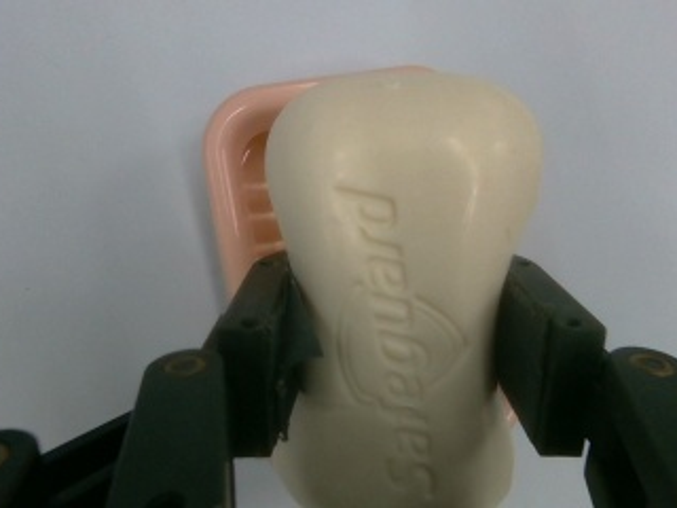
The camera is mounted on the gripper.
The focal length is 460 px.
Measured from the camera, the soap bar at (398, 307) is 7 centimetres away.
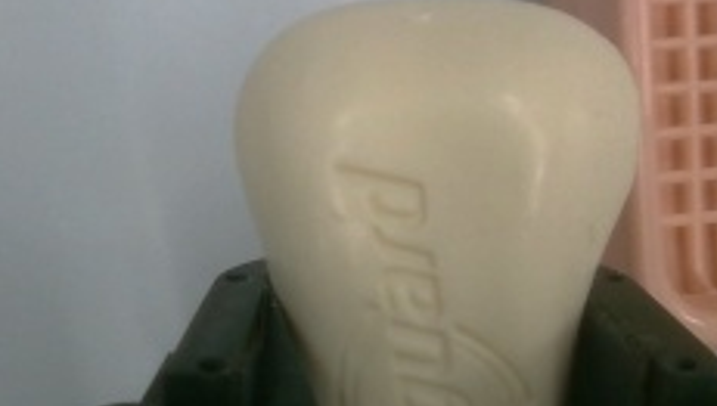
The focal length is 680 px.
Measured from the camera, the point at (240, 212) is 16 centimetres away.
